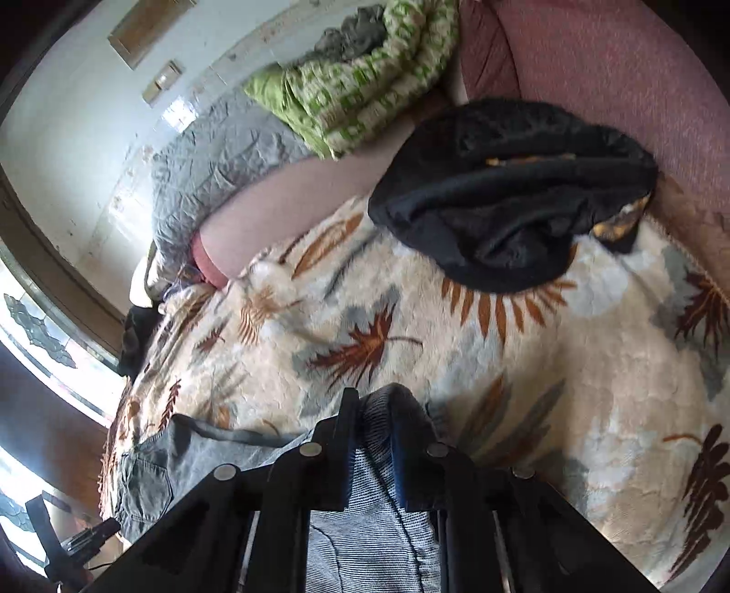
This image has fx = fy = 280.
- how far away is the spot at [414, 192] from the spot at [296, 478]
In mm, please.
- 330 mm
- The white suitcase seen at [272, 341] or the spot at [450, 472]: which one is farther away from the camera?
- I don't see a white suitcase.
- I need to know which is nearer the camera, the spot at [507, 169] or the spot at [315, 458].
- the spot at [315, 458]
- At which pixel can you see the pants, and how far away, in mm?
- [366, 483], 112 mm
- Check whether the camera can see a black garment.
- yes
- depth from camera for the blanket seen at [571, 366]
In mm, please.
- 165 mm
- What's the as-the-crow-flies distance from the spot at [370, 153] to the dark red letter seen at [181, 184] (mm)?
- I don't see the dark red letter anywhere in the frame.
